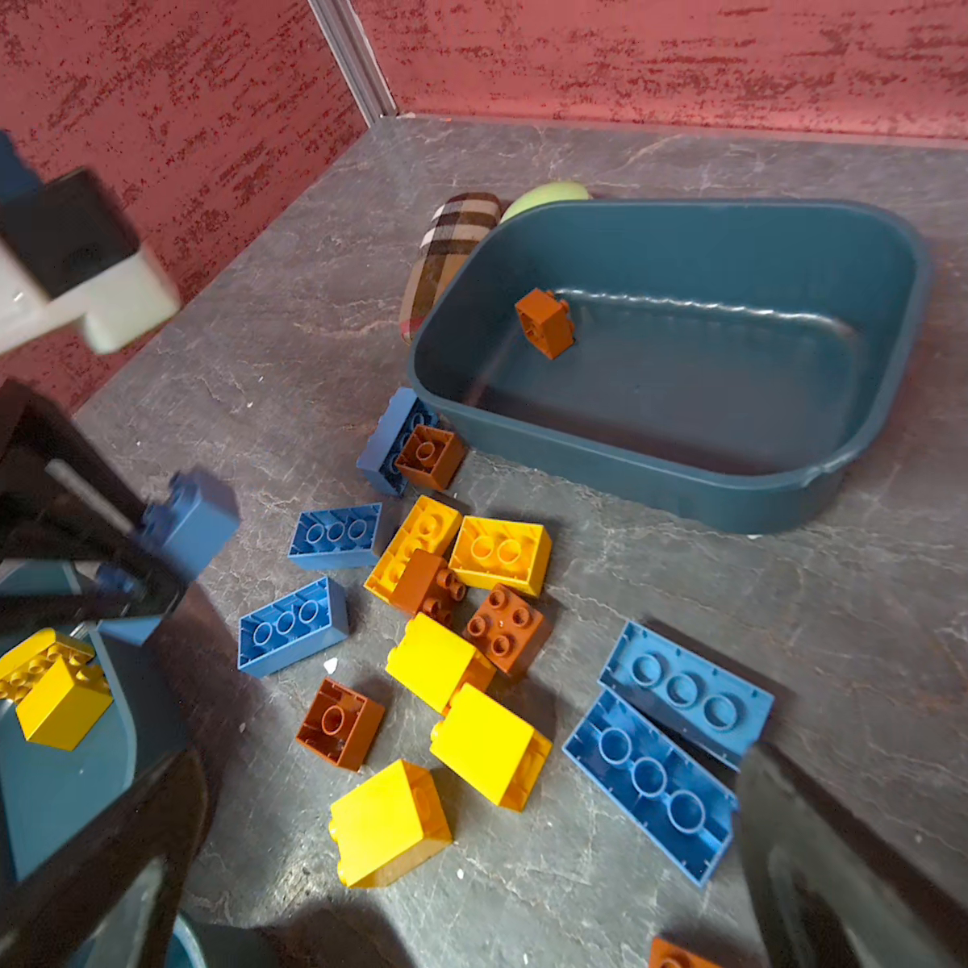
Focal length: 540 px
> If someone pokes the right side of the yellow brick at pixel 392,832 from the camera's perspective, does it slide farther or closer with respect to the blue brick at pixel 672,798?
farther
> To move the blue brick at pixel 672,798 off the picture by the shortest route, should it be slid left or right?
right
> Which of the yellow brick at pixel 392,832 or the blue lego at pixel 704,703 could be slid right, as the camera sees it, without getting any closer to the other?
the blue lego
